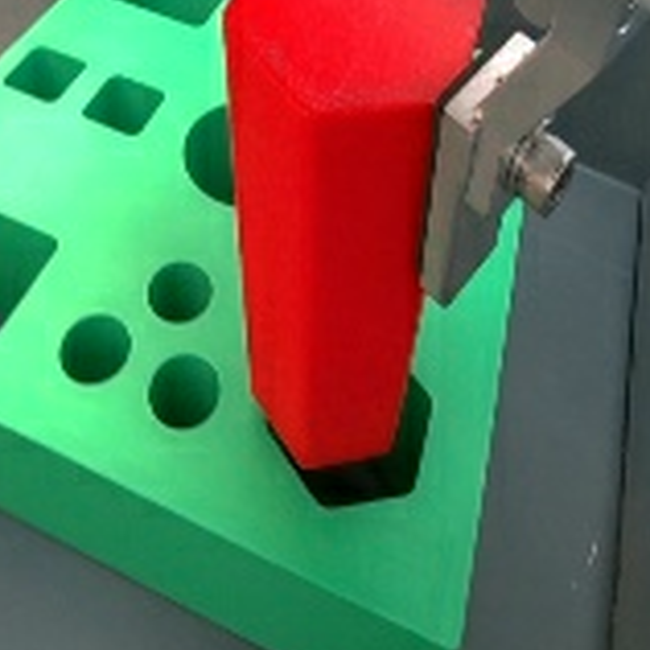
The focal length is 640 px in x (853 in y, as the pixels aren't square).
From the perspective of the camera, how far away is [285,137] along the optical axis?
115mm

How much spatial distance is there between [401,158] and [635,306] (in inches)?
9.47

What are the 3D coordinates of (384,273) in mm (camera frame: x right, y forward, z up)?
(13, 140, 9)

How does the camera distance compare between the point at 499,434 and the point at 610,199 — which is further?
the point at 610,199

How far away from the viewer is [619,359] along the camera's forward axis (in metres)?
0.294

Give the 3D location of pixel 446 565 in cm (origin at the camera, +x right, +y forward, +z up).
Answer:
(3.4, 18.1, -5.0)

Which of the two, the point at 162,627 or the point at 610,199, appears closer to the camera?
the point at 162,627

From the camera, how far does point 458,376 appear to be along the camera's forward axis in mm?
216

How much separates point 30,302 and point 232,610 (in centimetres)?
10.1

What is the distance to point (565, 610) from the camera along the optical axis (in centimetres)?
23.1

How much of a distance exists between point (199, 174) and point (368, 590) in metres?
0.165

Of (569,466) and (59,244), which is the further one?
(569,466)

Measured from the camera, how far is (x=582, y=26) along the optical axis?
0.300ft

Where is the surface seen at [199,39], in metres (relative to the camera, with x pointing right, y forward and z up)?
(-0.060, 0.301, 0.102)

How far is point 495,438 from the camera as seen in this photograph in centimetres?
26.6

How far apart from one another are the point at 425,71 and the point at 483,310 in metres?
0.130

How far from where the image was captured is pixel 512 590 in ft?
0.767

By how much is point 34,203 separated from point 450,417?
0.160 m

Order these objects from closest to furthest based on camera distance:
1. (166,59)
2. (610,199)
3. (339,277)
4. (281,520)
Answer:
(339,277) < (281,520) < (166,59) < (610,199)

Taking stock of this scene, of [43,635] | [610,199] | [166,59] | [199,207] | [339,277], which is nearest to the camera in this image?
[339,277]

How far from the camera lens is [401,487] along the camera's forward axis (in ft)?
0.769

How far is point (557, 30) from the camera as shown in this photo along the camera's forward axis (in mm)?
95

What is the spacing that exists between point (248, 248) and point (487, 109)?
0.065m
